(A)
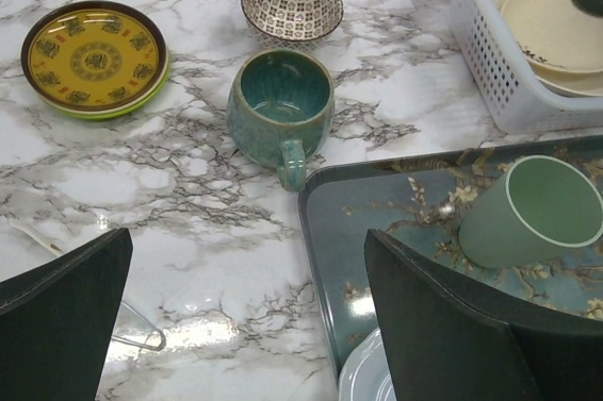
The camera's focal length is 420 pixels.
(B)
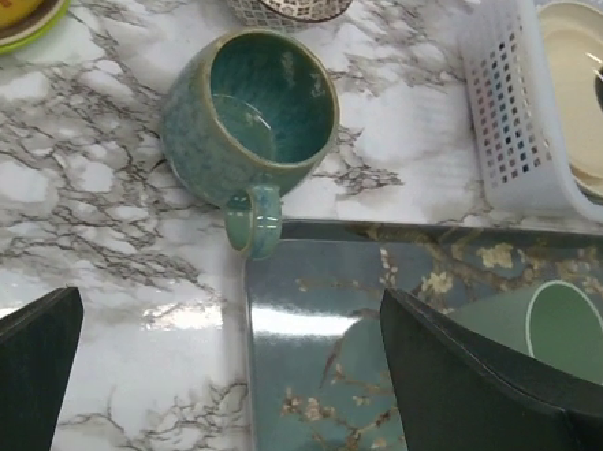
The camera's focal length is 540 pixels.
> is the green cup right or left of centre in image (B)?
Right.
